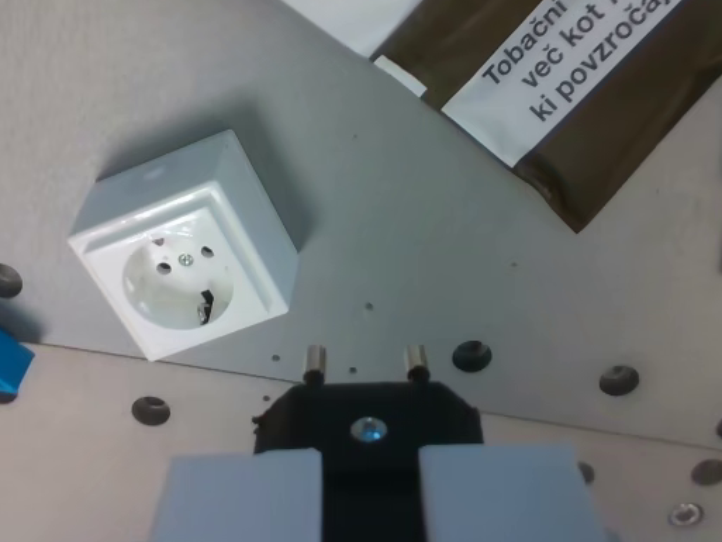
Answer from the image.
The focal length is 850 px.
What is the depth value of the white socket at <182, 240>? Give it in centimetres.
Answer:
About 32.4 centimetres.
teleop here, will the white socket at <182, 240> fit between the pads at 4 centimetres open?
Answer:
no
